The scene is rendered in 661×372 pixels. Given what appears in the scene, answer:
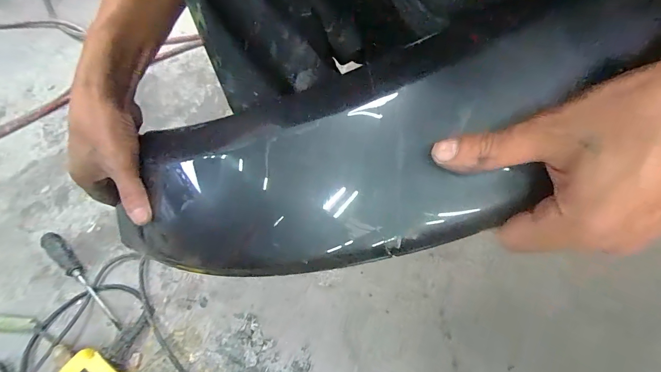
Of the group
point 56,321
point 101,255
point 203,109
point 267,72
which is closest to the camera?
point 267,72

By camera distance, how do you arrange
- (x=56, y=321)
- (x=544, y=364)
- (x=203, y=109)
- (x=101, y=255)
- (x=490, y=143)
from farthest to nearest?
(x=203, y=109) > (x=101, y=255) > (x=56, y=321) > (x=544, y=364) > (x=490, y=143)

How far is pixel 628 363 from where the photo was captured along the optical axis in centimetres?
44.5

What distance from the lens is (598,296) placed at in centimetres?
48.9

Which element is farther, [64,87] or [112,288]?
[64,87]

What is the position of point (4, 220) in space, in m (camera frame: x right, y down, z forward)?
(-0.583, 0.061, 0.593)

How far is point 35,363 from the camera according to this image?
47.2 cm

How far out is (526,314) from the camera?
0.48 m

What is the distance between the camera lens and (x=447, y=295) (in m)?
0.50

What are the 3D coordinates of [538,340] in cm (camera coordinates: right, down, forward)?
(28.9, 21.6, 46.2)

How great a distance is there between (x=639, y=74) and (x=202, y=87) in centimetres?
81.0

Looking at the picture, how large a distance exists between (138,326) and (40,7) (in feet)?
3.37

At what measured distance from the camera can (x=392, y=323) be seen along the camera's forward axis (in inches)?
19.29

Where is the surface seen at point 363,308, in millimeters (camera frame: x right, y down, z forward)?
(50, 185, 500)

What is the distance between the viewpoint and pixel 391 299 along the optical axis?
1.663ft

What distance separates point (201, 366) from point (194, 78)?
627mm

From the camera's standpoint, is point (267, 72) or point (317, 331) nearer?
point (267, 72)

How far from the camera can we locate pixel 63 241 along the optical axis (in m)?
0.56

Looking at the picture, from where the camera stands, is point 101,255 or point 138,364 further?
point 101,255

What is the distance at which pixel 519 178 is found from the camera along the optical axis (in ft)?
0.66

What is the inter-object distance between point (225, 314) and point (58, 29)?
0.90 m

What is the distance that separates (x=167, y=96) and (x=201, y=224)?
526 mm

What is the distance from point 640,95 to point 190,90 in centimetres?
80.7
